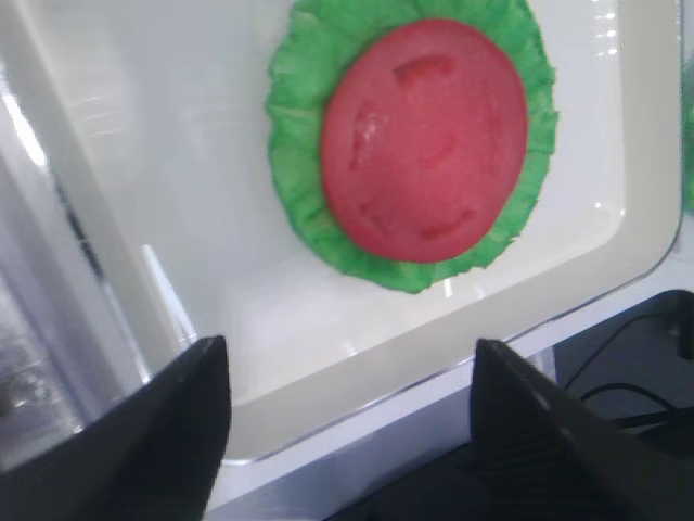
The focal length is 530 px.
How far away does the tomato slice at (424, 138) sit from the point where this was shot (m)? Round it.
0.18
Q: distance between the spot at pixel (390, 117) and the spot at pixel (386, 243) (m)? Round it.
0.04
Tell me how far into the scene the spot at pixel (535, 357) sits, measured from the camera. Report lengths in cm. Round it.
27
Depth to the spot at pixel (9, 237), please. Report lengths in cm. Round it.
17
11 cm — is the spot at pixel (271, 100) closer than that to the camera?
No.
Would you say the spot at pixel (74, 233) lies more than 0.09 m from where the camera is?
Yes.
